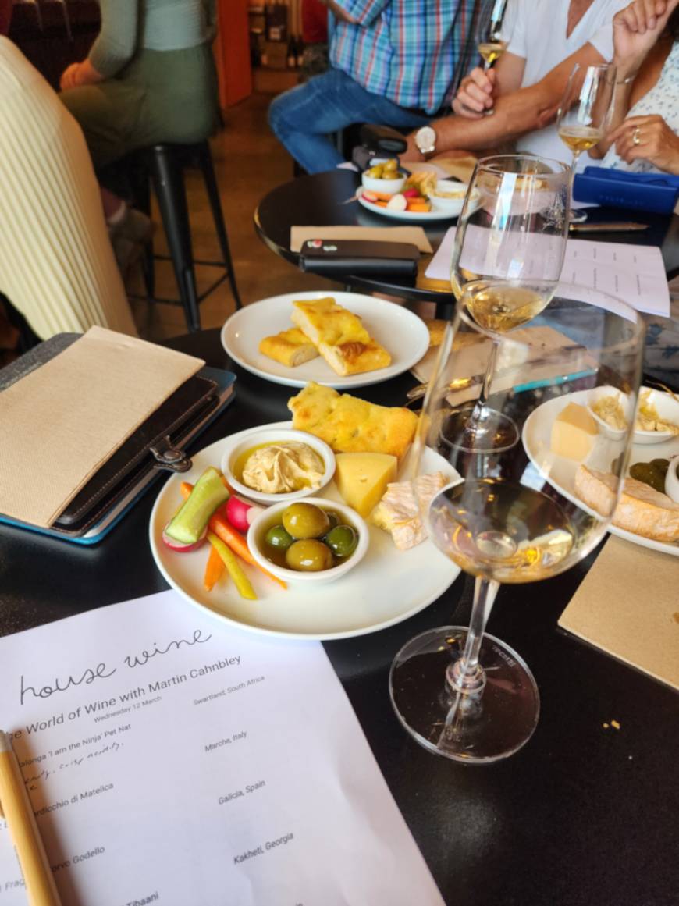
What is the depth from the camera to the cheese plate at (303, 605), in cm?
40.1
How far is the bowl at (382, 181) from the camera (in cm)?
102.7
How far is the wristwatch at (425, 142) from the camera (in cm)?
120.0
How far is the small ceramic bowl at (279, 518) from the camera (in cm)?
36.7
